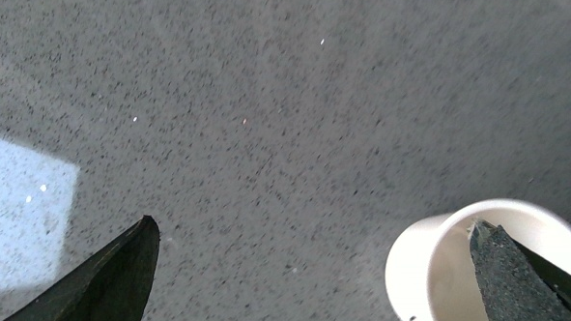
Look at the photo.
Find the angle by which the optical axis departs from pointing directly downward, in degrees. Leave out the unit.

13

